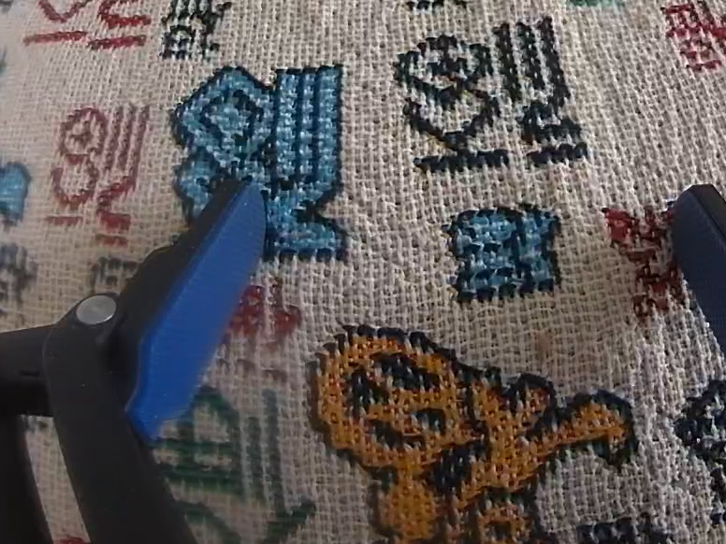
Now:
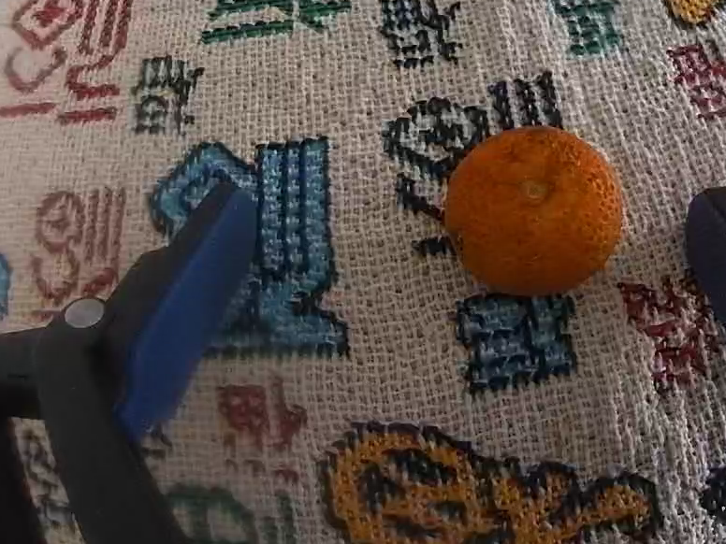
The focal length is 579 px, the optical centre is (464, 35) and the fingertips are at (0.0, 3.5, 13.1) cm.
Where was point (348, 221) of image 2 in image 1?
[358, 136]
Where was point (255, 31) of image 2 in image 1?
out of view
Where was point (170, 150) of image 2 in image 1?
[195, 72]
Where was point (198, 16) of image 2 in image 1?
out of view
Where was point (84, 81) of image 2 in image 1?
[117, 13]
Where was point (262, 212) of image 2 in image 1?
[277, 126]
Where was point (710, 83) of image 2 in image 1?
[700, 39]
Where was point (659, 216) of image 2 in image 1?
[645, 151]
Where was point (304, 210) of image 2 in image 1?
[317, 126]
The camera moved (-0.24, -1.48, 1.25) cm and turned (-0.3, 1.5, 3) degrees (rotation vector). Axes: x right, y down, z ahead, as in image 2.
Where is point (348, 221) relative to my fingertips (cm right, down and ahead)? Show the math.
In image 1: (358, 136)
Lens distortion: too large to triangulate
Estimated depth ≈ 11.5 cm
Right of the camera ≈ -2.4 cm
Down from the camera ≈ 3.9 cm
Offset = (right, down, depth) − fingertips = (-2.4, 3.9, 11.5) − (0.0, 3.5, 13.1) = (-2.4, 0.4, -1.6) cm
Between the fingers? maybe
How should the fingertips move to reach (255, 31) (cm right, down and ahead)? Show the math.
In image 1: out of view, so can't triangulate
Estimated depth ≈ 14.5 cm
Right of the camera ≈ -5.5 cm
Down from the camera ≈ -0.1 cm
Offset = (right, down, depth) − fingertips = (-5.5, -0.1, 14.5) − (0.0, 3.5, 13.1) = (-5.5, -3.6, 1.4) cm
Between the fingers? no
